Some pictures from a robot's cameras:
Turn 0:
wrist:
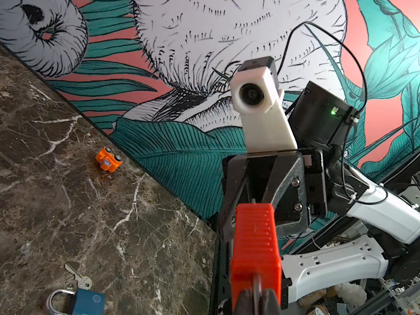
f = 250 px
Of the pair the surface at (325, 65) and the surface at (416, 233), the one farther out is the surface at (325, 65).
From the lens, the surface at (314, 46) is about 57.6 cm away.
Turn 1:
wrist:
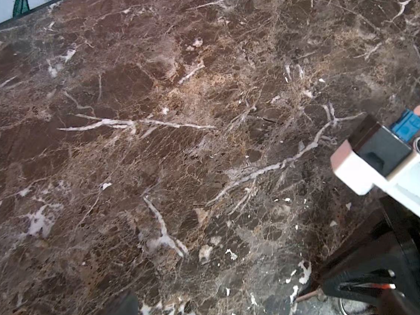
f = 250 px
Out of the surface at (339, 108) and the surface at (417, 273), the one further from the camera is the surface at (339, 108).
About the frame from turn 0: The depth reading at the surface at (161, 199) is 60.8 cm.
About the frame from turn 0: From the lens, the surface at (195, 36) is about 60.4 cm away.
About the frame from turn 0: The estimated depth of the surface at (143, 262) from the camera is 45.0 cm.
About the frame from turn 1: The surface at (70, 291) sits 24.8 cm from the camera.
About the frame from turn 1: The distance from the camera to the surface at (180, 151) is 29.4 cm.
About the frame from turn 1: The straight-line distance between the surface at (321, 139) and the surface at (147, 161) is 20.5 cm.
